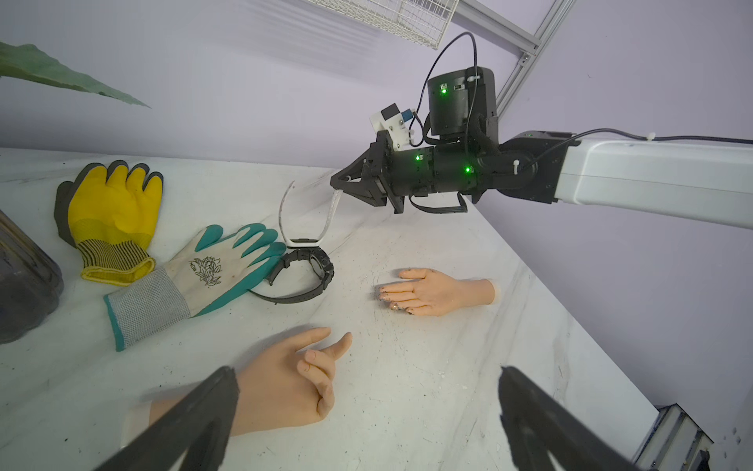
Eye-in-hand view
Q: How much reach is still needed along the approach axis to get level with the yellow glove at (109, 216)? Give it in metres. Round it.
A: about 0.27 m
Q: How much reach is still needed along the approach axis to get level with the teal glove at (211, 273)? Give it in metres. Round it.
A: about 0.24 m
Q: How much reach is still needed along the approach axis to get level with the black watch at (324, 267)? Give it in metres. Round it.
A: about 0.27 m
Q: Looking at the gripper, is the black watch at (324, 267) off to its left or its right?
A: left
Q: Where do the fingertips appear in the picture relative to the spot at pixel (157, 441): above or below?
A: above
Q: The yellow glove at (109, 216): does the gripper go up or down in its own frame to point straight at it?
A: down
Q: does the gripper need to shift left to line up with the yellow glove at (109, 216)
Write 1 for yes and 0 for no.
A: 1
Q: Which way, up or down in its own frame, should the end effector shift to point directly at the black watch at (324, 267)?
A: down
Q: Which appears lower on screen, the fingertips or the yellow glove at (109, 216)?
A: the fingertips
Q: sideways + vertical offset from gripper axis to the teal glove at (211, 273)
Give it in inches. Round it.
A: left: 9 in, down: 5 in
